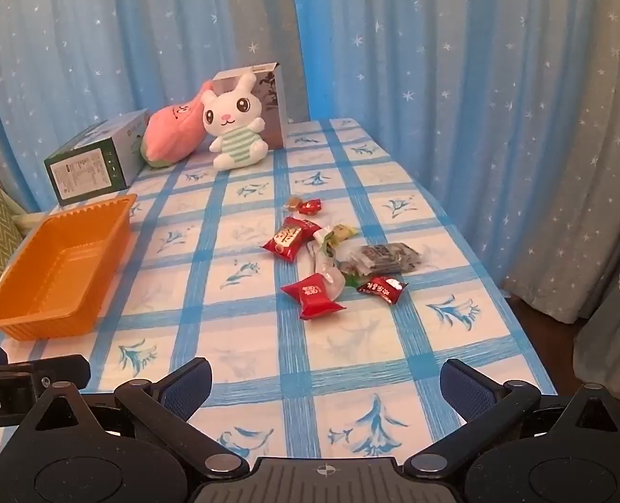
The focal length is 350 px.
Depth reading at the white rabbit plush seen at column 233, row 127 (millimetres)? Answer in a sentence.
The estimated depth of the white rabbit plush seen at column 233, row 127 from the camera is 647 mm.
Camera-to-dark packet seen at column 385, row 256 range (millimetres)? Answer in a sentence.
From the lens, the dark packet seen at column 385, row 256 is about 393 mm away.
Which lies at a shorter distance from the camera: the grey box seen at column 270, row 103 or the orange plastic tray seen at column 106, row 277? Answer in a sentence.
From the camera's viewpoint, the closer of the grey box seen at column 270, row 103 and the orange plastic tray seen at column 106, row 277 is the orange plastic tray.
Straight-line distance, the pink plush seen at column 171, row 134 to the green box seen at column 91, row 166 (millimetres)? Answer in a sentence.
The green box seen at column 91, row 166 lies at a distance from the pink plush seen at column 171, row 134 of about 197 mm.
Which is nearer to the camera, would you say: the point at column 303, row 56 or the pink plush seen at column 171, row 134? Answer in a sentence.
Of the point at column 303, row 56 and the pink plush seen at column 171, row 134, nearest the camera position is the pink plush seen at column 171, row 134.
Farther one, the point at column 608, row 183 or the green box seen at column 91, row 166? Answer in a sentence.
From the camera's viewpoint, the farther of the point at column 608, row 183 and the green box seen at column 91, row 166 is the point at column 608, row 183.
